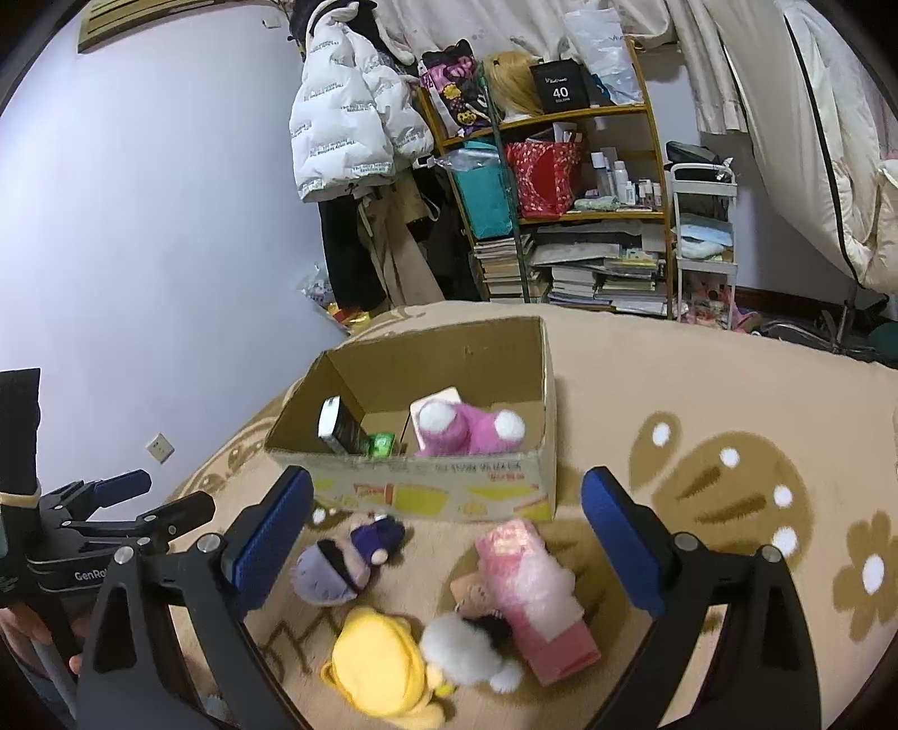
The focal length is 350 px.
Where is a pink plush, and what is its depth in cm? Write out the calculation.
Position in the image: (453, 429)
Opposite edges: (419, 427), (524, 425)
Size in pixels = sqrt((524 - 419)**2 + (427 - 425)**2) = 105 px
Physical size ~ 6.2 cm
Distance from the camera = focal length * physical size / size in pixels = 350 * 6.2 / 105 = 20.7 cm
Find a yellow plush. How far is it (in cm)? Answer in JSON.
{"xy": [375, 665], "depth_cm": 17.1}
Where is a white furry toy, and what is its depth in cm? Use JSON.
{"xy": [456, 644], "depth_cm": 17.6}
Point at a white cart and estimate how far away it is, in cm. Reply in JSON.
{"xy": [678, 186], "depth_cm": 66.8}
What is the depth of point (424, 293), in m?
1.292
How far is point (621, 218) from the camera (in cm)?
90.6
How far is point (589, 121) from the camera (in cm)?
91.2
